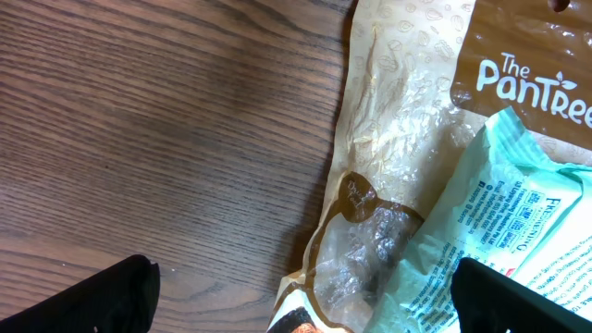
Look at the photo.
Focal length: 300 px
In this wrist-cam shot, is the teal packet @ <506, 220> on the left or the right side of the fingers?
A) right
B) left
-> A) right
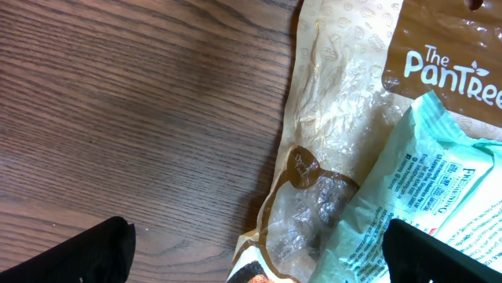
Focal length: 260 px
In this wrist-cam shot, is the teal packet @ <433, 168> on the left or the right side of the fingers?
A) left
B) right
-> B) right
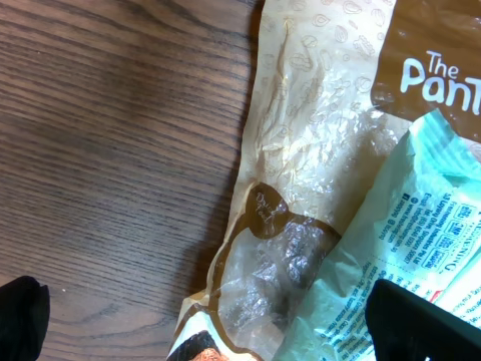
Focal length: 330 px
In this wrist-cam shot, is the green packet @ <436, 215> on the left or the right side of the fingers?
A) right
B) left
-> A) right
